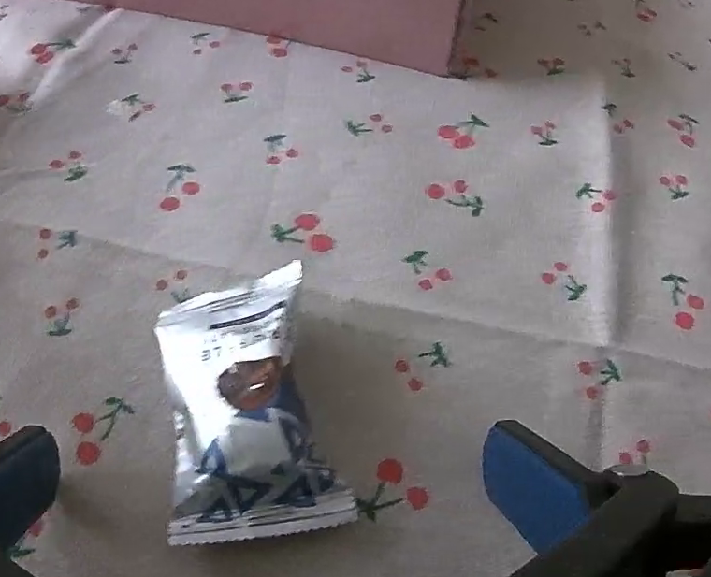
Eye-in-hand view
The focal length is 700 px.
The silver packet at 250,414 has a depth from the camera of 14.4 centimeters.
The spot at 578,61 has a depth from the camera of 24.7 centimeters.
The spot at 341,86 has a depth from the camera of 23.2 centimeters.
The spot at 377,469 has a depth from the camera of 15.5 centimeters.
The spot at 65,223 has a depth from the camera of 19.0 centimeters.
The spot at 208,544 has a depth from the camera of 14.2 centimeters.
